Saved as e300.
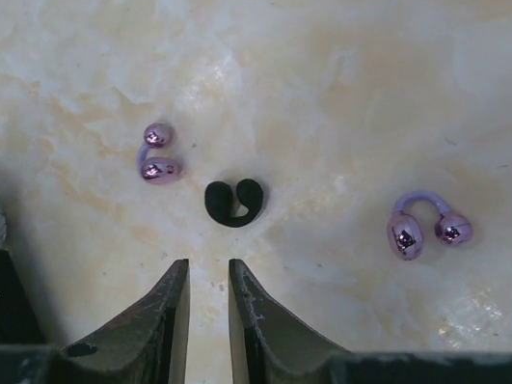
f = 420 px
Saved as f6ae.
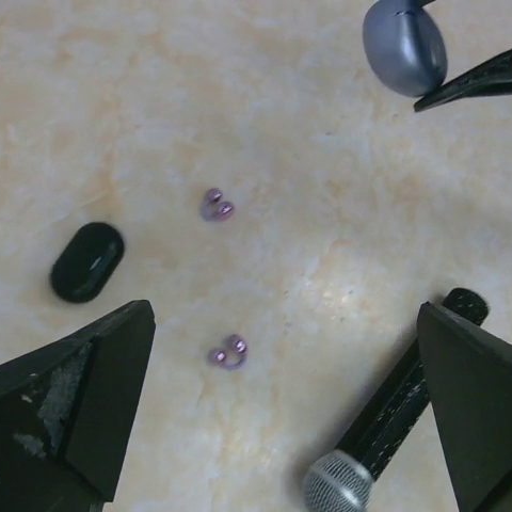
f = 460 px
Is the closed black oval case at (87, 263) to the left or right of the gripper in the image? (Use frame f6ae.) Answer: left
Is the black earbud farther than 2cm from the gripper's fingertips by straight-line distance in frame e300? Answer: Yes.
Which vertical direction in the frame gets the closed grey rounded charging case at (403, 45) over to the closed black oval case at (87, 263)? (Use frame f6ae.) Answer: down
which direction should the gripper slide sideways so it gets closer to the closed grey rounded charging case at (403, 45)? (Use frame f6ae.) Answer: right
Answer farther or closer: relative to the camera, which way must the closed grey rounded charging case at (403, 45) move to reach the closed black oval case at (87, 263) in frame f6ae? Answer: farther
